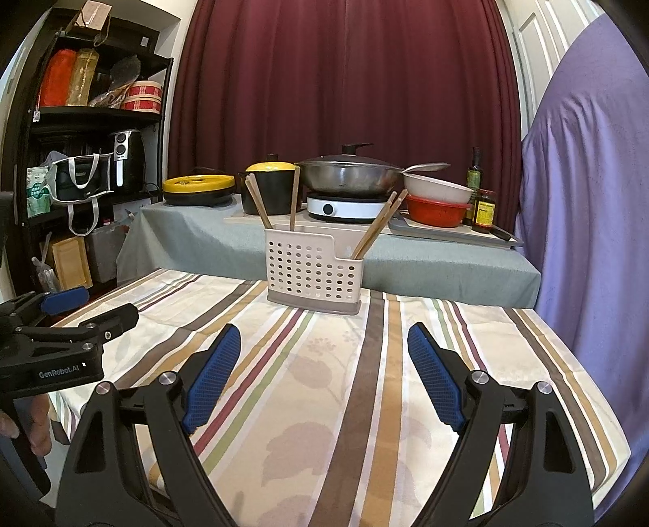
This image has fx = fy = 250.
Does the spot at pixel (445, 227) appear closer to the camera than the spot at pixel (305, 416) in this picture? True or false?
Answer: False.
depth check: the spot at pixel (268, 305) beyond the spot at pixel (178, 240)? True or false?
Answer: False.
Where in the image can you see a beige perforated utensil holder?
Answer: (314, 271)
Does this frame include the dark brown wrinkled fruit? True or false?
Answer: False.
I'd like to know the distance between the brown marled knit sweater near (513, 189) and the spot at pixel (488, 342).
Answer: No brown marled knit sweater visible.
What depth does the camera see the striped table near (365, 384) at?
Answer: Approximately 28.1 cm.
